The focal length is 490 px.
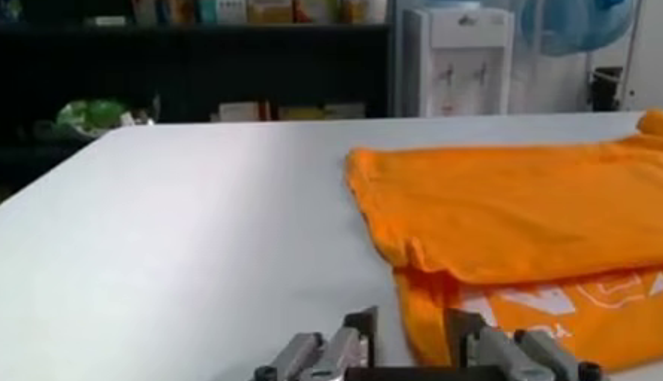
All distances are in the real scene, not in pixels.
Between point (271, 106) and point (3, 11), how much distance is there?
2.776 feet

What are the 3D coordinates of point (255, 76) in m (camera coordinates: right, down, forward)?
(-0.273, -0.416, 1.852)

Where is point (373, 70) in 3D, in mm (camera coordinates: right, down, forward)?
(159, -444, 1830)

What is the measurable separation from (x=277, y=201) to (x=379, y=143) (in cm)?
17.2

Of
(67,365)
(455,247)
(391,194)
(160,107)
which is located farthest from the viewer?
(160,107)

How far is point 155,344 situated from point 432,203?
0.218 meters

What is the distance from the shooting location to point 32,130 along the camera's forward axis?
5.831 feet

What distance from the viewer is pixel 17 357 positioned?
25.0cm

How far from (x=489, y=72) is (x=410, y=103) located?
274mm

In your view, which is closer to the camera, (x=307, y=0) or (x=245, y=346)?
(x=245, y=346)

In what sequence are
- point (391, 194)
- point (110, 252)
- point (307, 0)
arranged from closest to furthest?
1. point (110, 252)
2. point (391, 194)
3. point (307, 0)

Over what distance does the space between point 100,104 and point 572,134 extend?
5.155 feet

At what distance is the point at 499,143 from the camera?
0.518 metres

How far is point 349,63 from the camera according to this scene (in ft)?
5.977

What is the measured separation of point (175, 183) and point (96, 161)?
0.395ft

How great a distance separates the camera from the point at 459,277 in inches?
10.67

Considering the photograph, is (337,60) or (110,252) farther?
(337,60)

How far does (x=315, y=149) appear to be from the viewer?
53.0 cm

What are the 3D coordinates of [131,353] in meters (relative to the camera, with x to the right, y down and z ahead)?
(-0.096, 0.079, 0.246)

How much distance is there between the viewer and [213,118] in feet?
6.003

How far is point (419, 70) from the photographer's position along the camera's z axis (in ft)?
4.965

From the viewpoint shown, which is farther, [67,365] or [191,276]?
[191,276]

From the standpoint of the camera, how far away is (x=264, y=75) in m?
1.849
